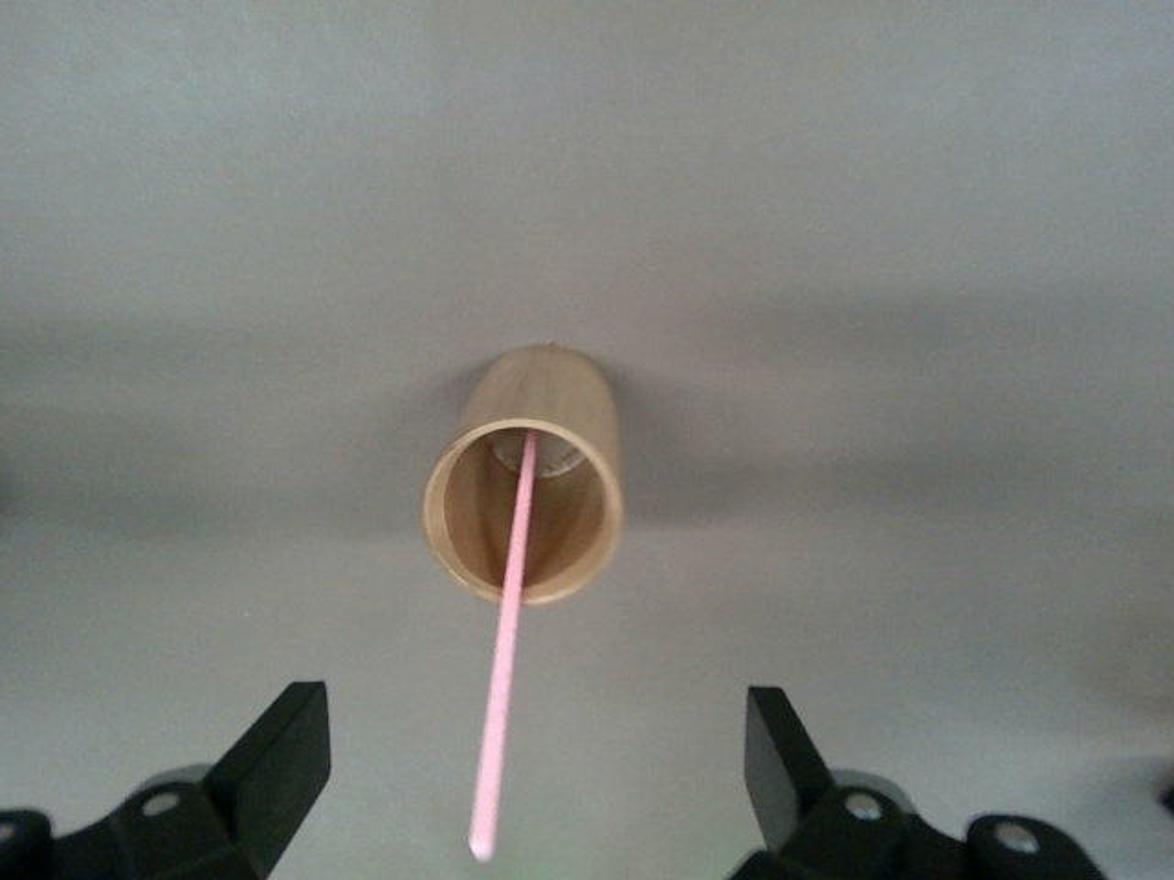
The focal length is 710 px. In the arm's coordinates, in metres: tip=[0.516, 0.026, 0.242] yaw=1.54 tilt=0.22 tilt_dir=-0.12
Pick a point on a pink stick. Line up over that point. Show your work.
Pink stick: at (505, 660)
Spot straight below the gripper: (575, 404)
Gap right in the picture ~ -0.022 m
Gap up in the picture ~ -0.055 m
Picture right, in the arm's axes = (cos(yaw), sin(yaw)) = (cos(1.54), sin(1.54)) = (0.031, 1.000)
Picture up, in the arm's axes = (-sin(yaw), cos(yaw)) = (-1.000, 0.031)
Move = gap right * picture right + gap up * picture up = -0.022 * (0.031, 1.000) + (-0.055) * (-1.000, 0.031) = (0.054, -0.024) m
Target = tip + move = (0.516, 0.026) + (0.054, -0.024) = (0.570, 0.002) m
Distance to move = sqrt(0.054**2 + (-0.024)**2) = 0.059 m
Lined up before the move (within 0.02 m)? 0.059 >= 0.02, so no
